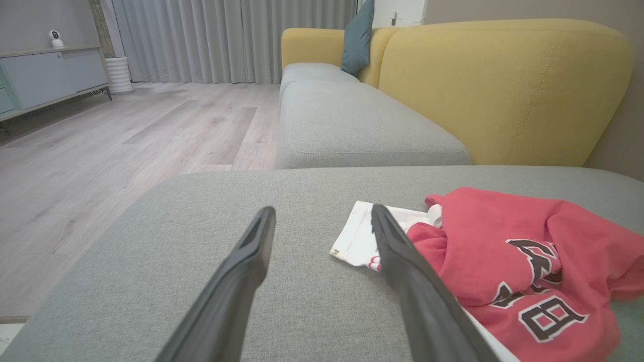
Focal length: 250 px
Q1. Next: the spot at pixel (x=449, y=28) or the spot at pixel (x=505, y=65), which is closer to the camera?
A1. The spot at pixel (x=505, y=65)

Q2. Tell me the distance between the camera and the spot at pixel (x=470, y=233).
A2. 22.7cm

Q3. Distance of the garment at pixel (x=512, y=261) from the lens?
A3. 20.4cm

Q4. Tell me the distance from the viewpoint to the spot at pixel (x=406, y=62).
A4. 120.6cm

